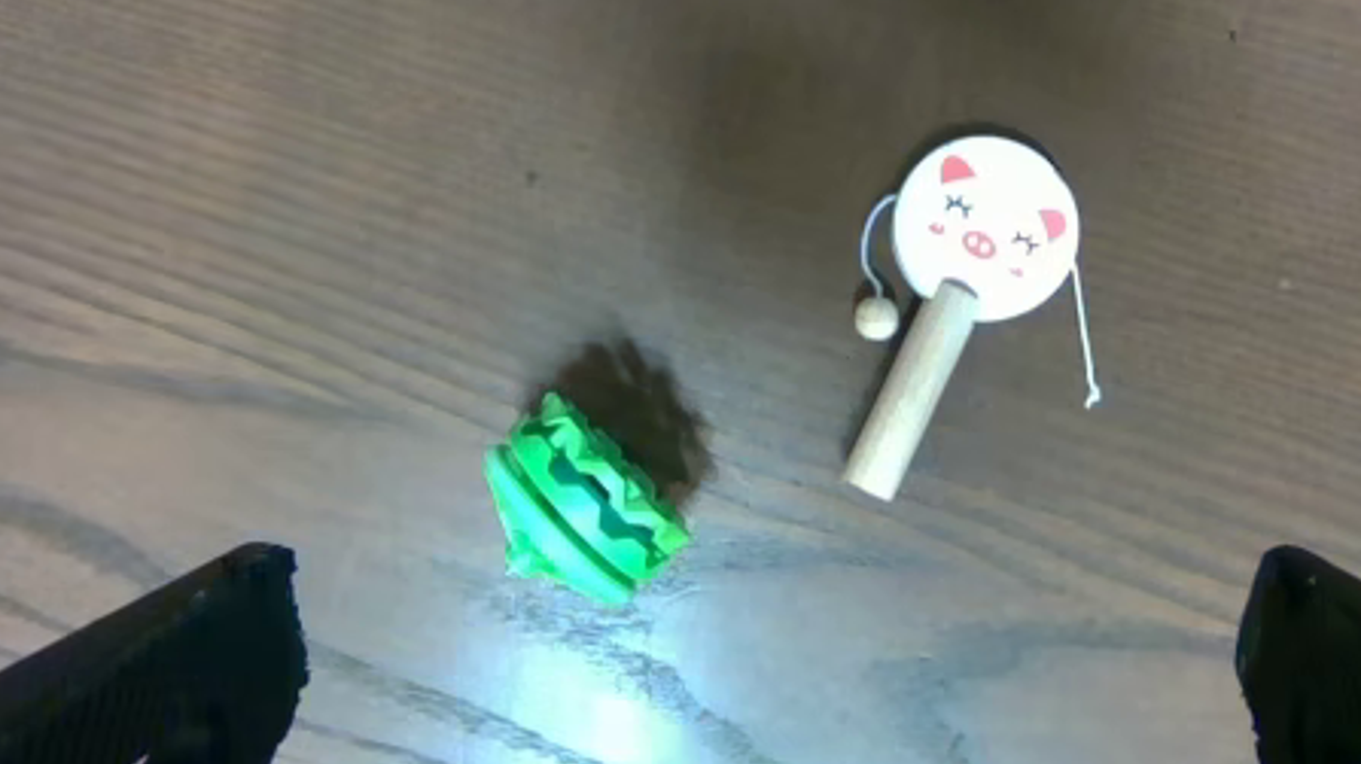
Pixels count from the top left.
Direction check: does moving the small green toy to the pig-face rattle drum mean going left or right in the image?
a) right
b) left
a

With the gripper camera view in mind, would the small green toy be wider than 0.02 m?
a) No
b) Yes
b

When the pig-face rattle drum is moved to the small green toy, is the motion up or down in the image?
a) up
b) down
b

